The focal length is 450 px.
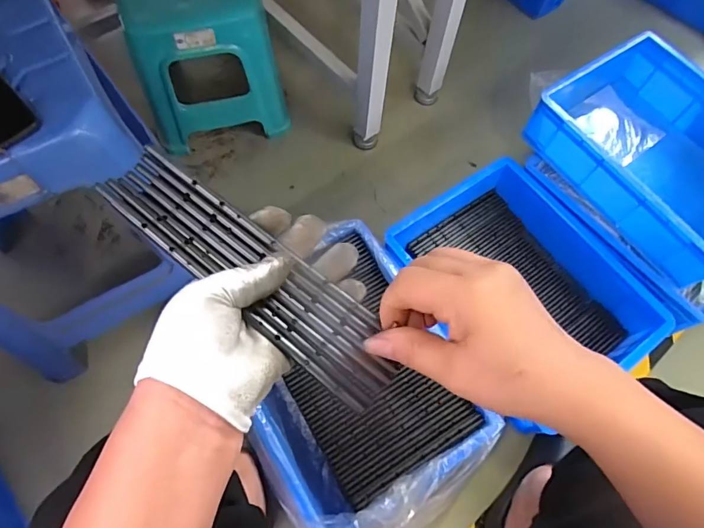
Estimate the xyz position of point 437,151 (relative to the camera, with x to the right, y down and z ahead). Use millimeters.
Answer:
(202, -264, 1068)

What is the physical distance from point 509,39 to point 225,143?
0.65m

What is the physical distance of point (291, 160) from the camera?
99.0 centimetres

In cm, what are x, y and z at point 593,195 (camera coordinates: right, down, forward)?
(44.2, -12.6, 82.8)

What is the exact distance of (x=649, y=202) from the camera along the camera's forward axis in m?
0.74

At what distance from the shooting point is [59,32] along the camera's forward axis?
20.30 inches

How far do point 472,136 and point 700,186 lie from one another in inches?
17.99

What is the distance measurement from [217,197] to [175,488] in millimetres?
175

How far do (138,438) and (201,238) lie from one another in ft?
0.42

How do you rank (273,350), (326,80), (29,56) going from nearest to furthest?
(273,350)
(29,56)
(326,80)

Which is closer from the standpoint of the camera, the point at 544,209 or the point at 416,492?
the point at 416,492

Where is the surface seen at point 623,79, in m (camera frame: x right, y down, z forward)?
(0.572, -0.390, 0.955)

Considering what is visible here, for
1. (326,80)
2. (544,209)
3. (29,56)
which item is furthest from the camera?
(326,80)

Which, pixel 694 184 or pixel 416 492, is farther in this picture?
pixel 694 184

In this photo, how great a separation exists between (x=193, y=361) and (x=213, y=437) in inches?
1.66

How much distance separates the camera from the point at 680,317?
2.510 ft

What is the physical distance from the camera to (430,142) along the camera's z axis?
42.36 inches

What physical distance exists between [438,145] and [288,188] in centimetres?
37.0

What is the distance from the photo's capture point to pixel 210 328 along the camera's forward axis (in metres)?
0.25

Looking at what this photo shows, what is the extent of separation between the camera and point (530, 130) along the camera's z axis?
0.87m

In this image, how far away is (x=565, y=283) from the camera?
892 mm

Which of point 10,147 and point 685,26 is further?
point 685,26

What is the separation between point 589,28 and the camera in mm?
1368
